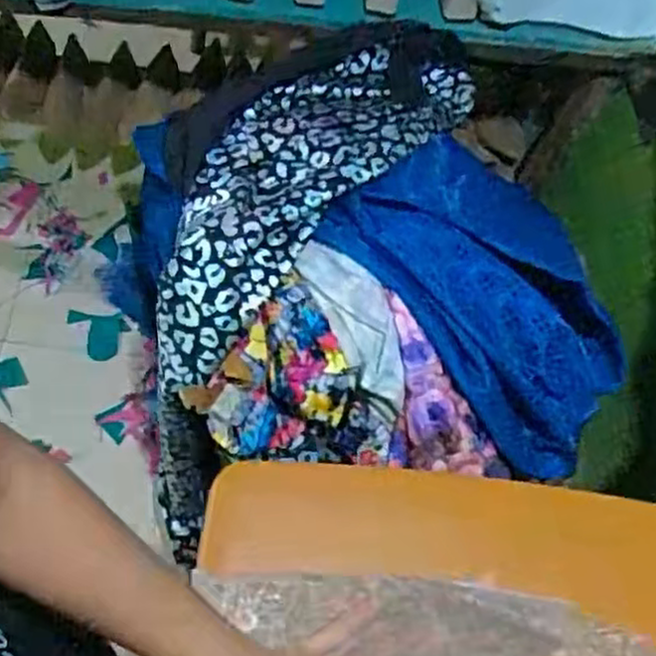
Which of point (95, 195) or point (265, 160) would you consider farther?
point (95, 195)

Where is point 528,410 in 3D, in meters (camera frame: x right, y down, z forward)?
(0.219, 0.091, 0.895)

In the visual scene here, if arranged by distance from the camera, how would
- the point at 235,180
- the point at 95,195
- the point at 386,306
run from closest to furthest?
1. the point at 386,306
2. the point at 235,180
3. the point at 95,195

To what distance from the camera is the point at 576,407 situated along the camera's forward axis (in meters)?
0.910

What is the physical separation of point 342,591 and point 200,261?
1.465 ft

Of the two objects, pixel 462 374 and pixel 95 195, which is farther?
pixel 95 195

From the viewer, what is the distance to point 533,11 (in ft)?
3.642

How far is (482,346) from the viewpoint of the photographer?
90.3 centimetres

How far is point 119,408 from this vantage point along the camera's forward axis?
4.543ft

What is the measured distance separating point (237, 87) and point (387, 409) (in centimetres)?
99.6

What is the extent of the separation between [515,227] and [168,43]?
3.046ft

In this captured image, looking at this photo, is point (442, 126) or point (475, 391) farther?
point (442, 126)

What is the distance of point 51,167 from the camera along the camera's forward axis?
167.0 cm

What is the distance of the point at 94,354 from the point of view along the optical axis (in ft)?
4.706

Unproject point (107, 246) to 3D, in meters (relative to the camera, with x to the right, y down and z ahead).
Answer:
(-0.503, -0.186, 1.646)

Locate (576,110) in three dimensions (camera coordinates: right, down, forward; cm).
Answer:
(38.5, -34.7, 126.1)

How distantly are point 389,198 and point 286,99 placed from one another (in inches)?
9.63

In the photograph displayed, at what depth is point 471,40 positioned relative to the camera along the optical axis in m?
1.140

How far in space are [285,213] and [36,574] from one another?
1.902 ft

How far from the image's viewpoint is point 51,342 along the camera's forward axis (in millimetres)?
1509

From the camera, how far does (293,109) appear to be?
1.050 m

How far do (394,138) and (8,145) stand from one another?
3.665 ft

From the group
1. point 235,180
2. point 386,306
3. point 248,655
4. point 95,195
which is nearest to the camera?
point 248,655
